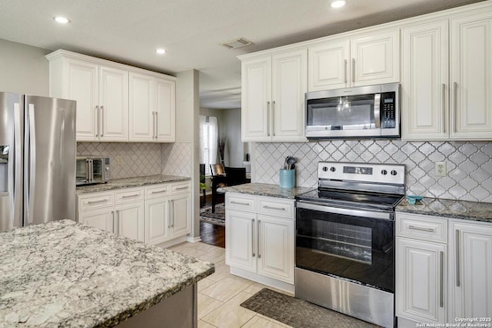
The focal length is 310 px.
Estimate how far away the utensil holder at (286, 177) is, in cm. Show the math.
Endpoints: (287, 169), (287, 189)
True span ≈ 21.0 cm
Span in the image = 189 − 169 = 20 px
Distance = focal length × true span / span in the image = 310 × 21.0 / 20 = 325.5 cm
